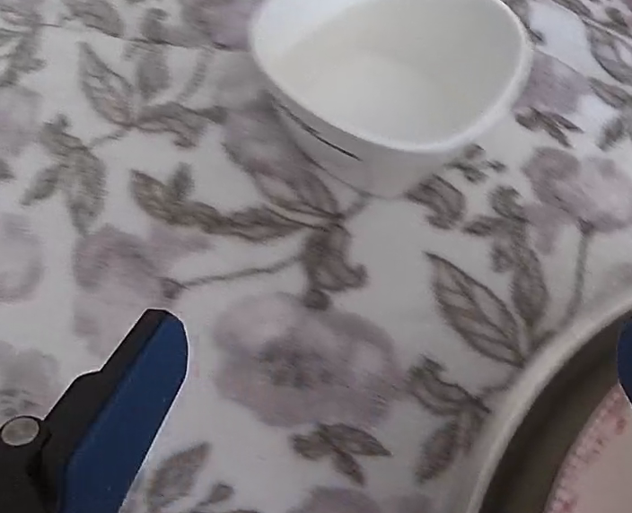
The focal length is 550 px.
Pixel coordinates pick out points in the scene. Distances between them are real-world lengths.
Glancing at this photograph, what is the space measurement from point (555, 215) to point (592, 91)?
8.5cm

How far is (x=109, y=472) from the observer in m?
0.084

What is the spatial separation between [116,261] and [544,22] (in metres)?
0.275

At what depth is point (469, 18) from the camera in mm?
234

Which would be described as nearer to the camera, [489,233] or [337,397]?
[337,397]

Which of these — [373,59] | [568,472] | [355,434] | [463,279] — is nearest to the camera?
[568,472]

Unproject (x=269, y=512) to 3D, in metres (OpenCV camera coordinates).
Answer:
(-0.021, 0.102, 0.202)

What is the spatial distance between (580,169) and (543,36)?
0.091m

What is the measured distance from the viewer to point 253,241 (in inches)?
9.61

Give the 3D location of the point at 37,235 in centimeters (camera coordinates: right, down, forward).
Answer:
(-13.4, -0.5, 24.1)

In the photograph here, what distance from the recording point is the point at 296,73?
266mm

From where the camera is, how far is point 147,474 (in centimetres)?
20.6

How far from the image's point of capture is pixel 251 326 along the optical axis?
23.0cm

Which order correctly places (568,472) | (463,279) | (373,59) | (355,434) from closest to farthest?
(568,472) < (355,434) < (463,279) < (373,59)

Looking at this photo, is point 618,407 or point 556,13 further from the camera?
point 556,13

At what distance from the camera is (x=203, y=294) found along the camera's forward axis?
0.235m

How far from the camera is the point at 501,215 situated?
0.251 meters

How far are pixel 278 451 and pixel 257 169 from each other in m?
0.128

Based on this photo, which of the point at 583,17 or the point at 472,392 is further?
the point at 583,17

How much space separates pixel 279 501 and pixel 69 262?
0.138 meters

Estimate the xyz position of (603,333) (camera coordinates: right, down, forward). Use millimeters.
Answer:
(97, 30, 171)

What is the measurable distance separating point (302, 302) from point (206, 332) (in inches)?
1.68

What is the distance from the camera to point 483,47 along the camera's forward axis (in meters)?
0.232
